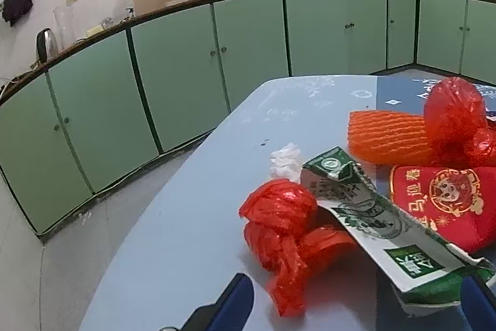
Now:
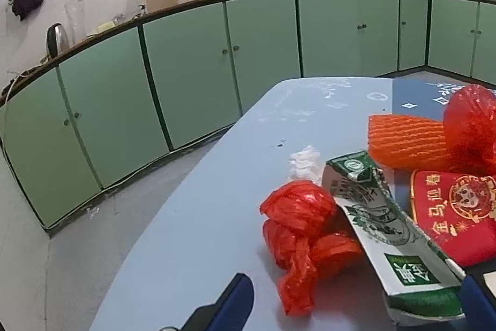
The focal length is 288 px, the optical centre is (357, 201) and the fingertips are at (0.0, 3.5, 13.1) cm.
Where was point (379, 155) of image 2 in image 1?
[360, 151]
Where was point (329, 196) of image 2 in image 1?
[310, 193]
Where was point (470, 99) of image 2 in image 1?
[450, 92]
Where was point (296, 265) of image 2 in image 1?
[286, 264]
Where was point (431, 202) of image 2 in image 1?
[411, 197]
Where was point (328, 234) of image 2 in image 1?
[314, 229]
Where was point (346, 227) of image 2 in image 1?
[331, 220]
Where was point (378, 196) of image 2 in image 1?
[361, 190]
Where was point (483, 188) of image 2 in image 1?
[463, 182]
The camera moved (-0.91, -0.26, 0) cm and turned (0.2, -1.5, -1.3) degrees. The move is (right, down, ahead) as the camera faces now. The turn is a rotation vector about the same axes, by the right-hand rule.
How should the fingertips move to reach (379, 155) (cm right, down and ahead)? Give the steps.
Same point in image 1: (360, 151)
Lens distortion: small
Without the rotation = (360, 151) rotated by (-0.2, 1.5, 1.3) degrees = (369, 152)
Shift in x = 369 - 379 = -10 px
Pixels from centre = 369 - 357 = 12 px
Depth = (focal length * move right - pixels from centre * move ahead) / shift = (288 * (-0.91) - 12 * 0) / (-10) = (-262.08 - 0) / (-10) = -262.08 / (-10) = 26.2 cm
Right of the camera = (x - centre x) * depth / focal length = (379 - 357) * 26.2 / 288 = 2.0 cm
Down from the camera = (y - centre y) * depth / focal length = (155 - 201) * 26.2 / 288 = -4.2 cm
Offset = (right, down, depth) - fingertips = (2.0, -4.2, 26.2) - (0.0, 3.5, 13.1) = (2.0, -7.7, 13.1) cm
Between the fingers? no
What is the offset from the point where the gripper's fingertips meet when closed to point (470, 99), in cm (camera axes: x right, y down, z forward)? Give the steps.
Same point in image 1: (450, 92)
Lens distortion: too large to triangulate
Depth by eye: about 20.4 cm
Right of the camera: about 8.9 cm
Down from the camera: about -8.0 cm
Offset = (right, down, depth) - fingertips = (8.9, -8.0, 20.4) - (0.0, 3.5, 13.1) = (8.9, -11.5, 7.3) cm
Between the fingers? no
